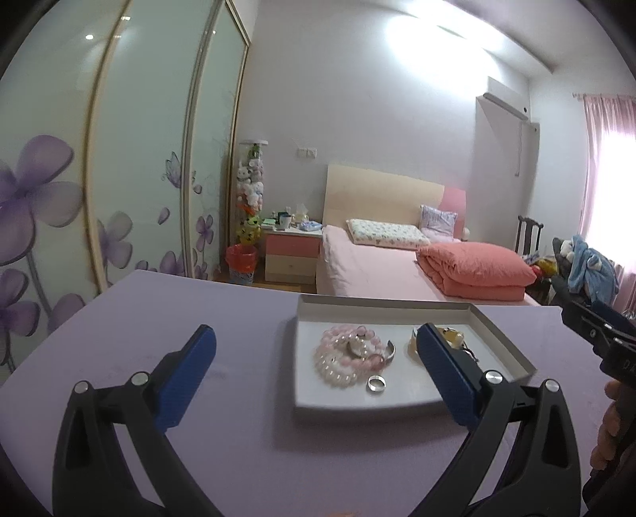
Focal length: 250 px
The vector from the surface at <266, 152> to the surface at <154, 213> has a length of 1.26m.
Between the surface at <154, 213> and the surface at <266, 152>, the one more in the foreground is the surface at <154, 213>.
In this image, the depth of the surface at <441, 116> is roughly 1.85m.
In this photo, of the surface at <415, 416> and the surface at <384, 237>, the one closer to the camera is the surface at <415, 416>.
The camera is separated from the surface at <377, 386> by 0.24m.
